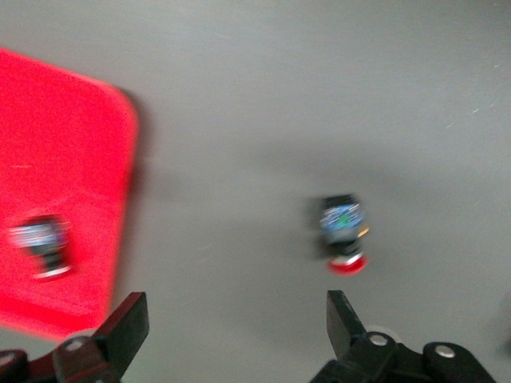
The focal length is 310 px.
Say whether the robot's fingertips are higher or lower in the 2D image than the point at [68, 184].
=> In the 2D image, the robot's fingertips appear lower than the point at [68, 184].
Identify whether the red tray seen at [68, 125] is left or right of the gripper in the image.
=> That's left.
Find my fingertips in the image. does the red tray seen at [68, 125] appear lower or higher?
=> In the image, the red tray seen at [68, 125] appears higher than the fingertips.
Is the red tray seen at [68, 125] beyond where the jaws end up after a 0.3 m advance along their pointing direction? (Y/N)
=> N
